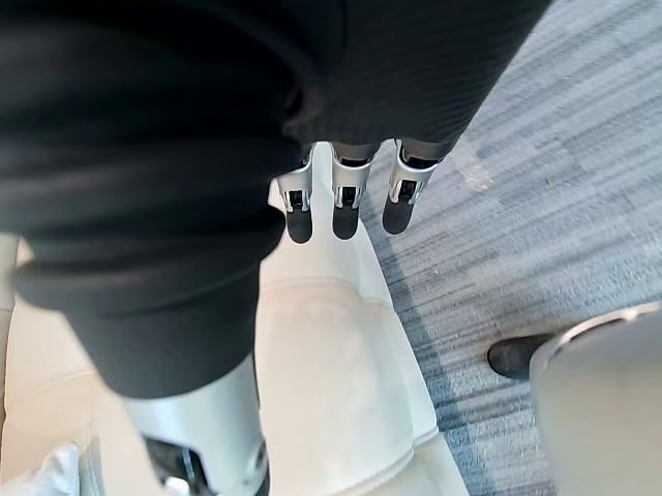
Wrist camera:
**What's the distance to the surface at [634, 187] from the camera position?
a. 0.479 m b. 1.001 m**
a. 0.479 m

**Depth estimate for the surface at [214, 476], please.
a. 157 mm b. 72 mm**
b. 72 mm

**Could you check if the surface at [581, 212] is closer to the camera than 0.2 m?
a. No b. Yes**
a. No

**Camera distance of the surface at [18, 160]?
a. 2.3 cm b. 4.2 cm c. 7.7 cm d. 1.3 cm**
b. 4.2 cm

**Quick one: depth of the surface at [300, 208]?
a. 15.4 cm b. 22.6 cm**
a. 15.4 cm

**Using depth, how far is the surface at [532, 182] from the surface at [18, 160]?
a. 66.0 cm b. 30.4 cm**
a. 66.0 cm

